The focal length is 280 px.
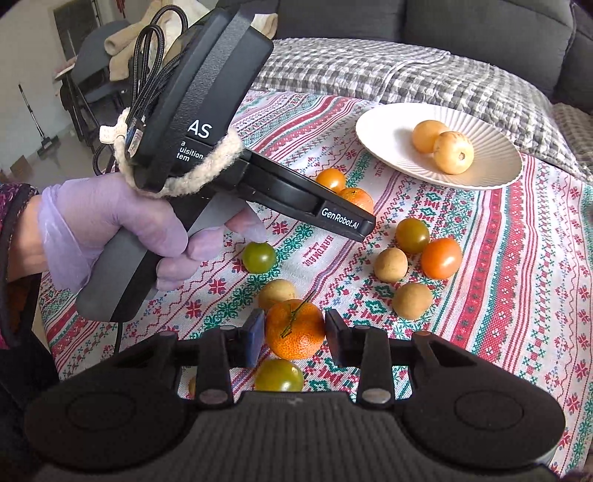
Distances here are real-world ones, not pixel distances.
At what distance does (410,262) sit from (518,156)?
211mm

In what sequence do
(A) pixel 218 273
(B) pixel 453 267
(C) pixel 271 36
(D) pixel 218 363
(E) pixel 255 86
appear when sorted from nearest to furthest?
(D) pixel 218 363 < (B) pixel 453 267 < (A) pixel 218 273 < (E) pixel 255 86 < (C) pixel 271 36

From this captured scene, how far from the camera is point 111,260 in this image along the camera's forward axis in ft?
0.428

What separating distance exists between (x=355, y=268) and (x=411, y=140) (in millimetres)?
205

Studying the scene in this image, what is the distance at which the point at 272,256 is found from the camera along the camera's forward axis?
0.744ft

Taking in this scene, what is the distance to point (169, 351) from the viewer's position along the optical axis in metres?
0.077

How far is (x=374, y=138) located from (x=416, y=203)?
0.101 metres

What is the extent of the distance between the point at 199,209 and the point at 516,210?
31.5 cm

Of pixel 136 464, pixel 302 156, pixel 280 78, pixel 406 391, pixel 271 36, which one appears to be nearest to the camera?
pixel 136 464

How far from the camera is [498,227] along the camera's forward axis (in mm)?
212

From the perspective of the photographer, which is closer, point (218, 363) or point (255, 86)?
point (218, 363)

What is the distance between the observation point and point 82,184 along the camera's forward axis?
11.0 centimetres

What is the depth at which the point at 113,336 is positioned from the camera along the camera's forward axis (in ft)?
0.661

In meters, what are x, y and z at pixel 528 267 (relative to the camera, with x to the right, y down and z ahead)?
(0.219, 0.014, 0.189)

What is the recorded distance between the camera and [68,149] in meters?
1.923

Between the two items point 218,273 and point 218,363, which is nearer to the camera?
point 218,363

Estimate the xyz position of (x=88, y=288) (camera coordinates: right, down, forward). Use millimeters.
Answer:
(-122, 21, 129)

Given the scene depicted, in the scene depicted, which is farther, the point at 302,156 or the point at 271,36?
the point at 271,36

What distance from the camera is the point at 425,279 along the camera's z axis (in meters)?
0.205

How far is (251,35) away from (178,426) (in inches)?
5.13

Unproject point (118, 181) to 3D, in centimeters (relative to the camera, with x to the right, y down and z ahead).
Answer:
(-8.6, -3.5, 11.3)

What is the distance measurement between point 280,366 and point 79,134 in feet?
9.123

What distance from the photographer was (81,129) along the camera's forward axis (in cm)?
156.2
